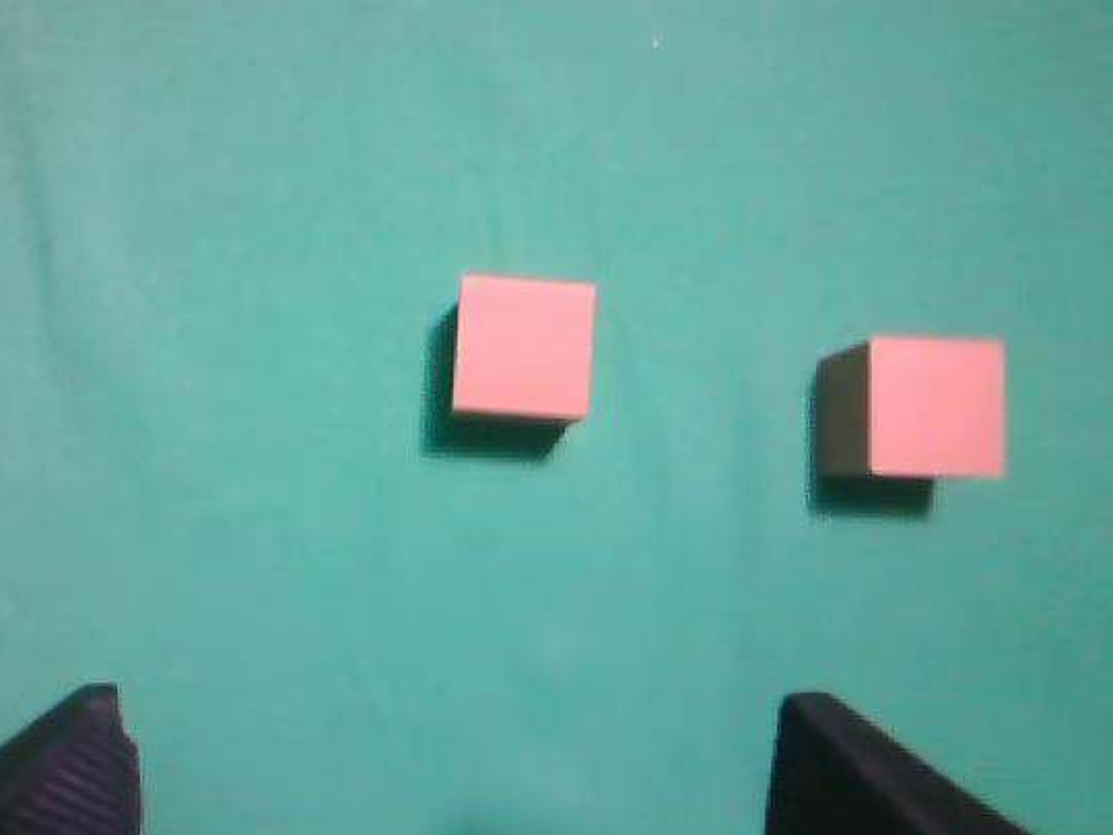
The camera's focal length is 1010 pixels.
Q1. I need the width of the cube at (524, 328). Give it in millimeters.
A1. 30mm, roughly.

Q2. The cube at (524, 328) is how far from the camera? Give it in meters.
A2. I'd say 0.227m.

